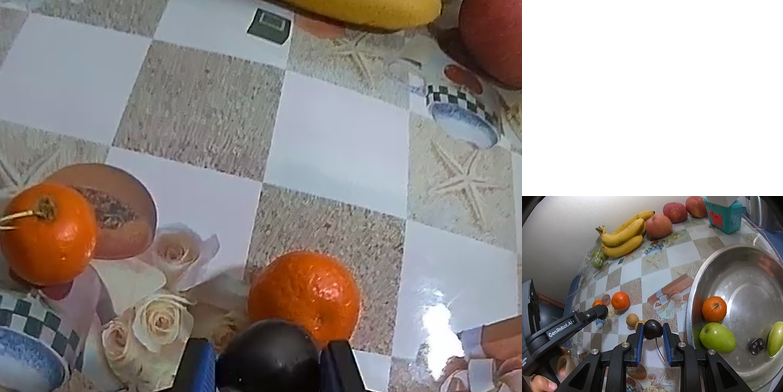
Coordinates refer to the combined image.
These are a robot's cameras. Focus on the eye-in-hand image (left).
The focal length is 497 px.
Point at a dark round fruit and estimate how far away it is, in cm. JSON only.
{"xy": [270, 385], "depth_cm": 12.0}
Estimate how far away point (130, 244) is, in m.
0.192
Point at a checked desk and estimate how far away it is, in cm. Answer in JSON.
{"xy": [206, 89], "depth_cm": 22.3}
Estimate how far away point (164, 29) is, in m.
0.231
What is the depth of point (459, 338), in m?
0.205
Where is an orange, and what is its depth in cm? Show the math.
Location: (307, 304)
Edges: (254, 276), (359, 314)
Size in pixels = sqrt((359 - 254)^2 + (314 - 276)^2) = 112 px
True size ≈ 4.0 cm
Distance = focal length * true size / size in pixels = 497 * 4.0 / 112 = 17.8 cm
